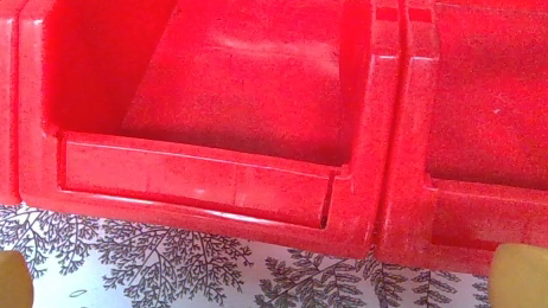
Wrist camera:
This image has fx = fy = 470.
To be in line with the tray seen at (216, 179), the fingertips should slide 1.3 centimeters left.
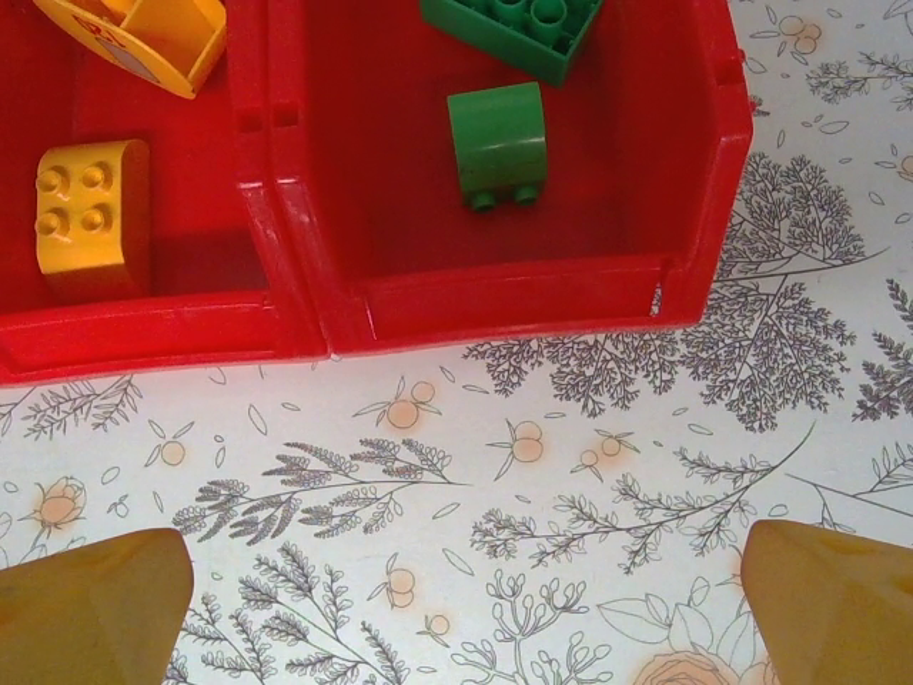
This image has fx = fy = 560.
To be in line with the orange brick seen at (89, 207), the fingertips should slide 13.6 centimeters left.
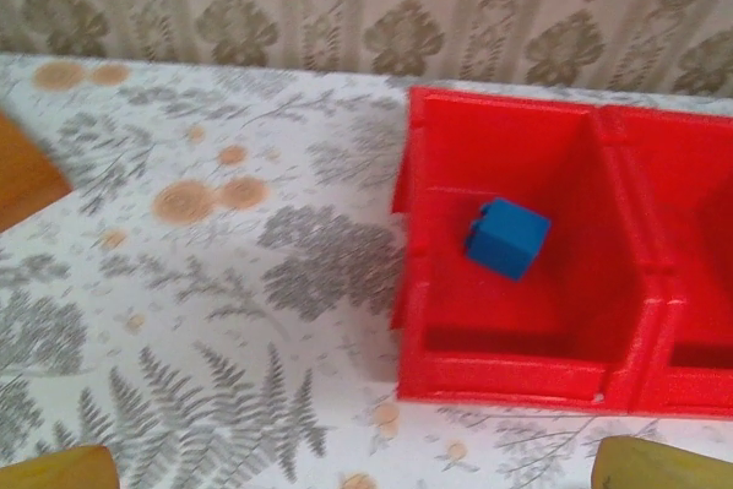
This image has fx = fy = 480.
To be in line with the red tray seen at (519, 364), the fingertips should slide 8.4 centimeters right.
